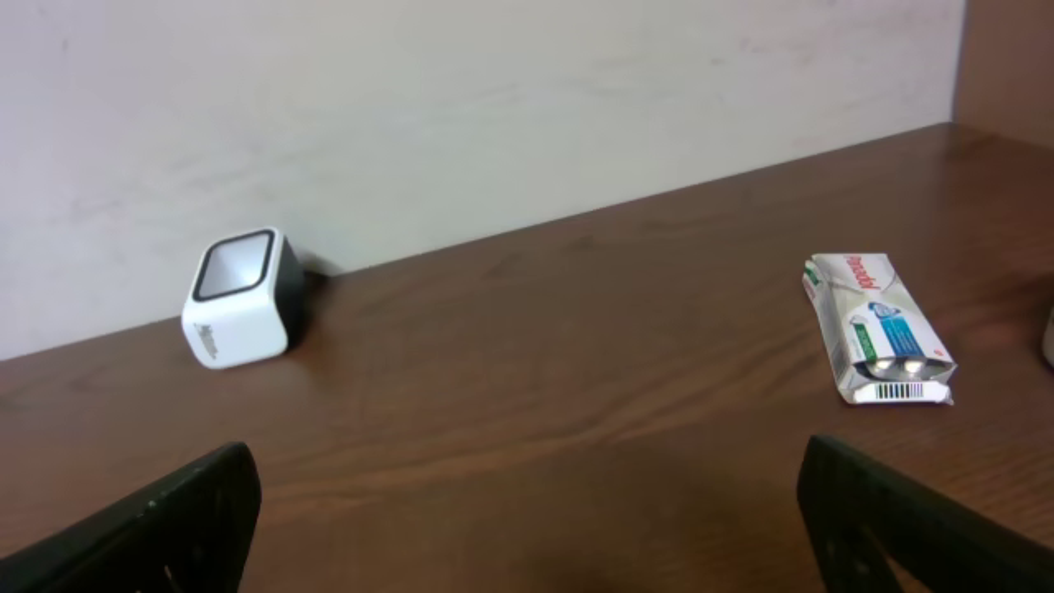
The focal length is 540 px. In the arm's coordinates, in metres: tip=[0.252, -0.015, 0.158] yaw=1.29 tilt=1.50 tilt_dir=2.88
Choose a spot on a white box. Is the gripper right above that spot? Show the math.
White box: at (886, 353)
Where the gripper would land: below the image
Gap right in the image ~ 0.164 m
Gap up in the image ~ 0.166 m
Image right, in the arm's axes = (cos(yaw), sin(yaw)) = (cos(1.29), sin(1.29)) = (0.277, 0.961)
Image up, in the arm's axes = (-sin(yaw), cos(yaw)) = (-0.961, 0.277)
Move = gap right * image right + gap up * image up = 0.164 * (0.277, 0.961) + 0.166 * (-0.961, 0.277) = (-0.114, 0.204) m
Goal = tip + move = (0.252, -0.015) + (-0.114, 0.204) = (0.138, 0.189) m
Length of the move = sqrt((-0.114)**2 + 0.204**2) = 0.234 m
Lined up (within 0.02 m)? 0.234 >= 0.02, so no
